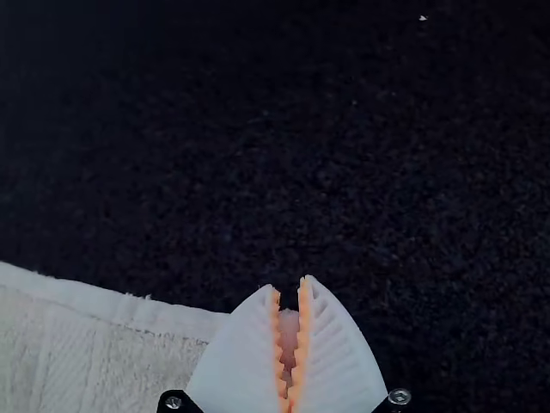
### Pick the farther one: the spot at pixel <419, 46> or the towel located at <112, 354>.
It would be the spot at pixel <419, 46>.

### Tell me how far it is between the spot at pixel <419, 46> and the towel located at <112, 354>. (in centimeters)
approx 13.9 centimeters

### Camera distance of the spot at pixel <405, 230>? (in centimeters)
Estimated at 12.0 centimeters.

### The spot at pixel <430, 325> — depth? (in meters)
The spot at pixel <430, 325> sits about 0.108 meters away.

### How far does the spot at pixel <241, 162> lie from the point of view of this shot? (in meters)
It's about 0.144 meters away.

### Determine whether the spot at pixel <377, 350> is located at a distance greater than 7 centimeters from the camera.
yes

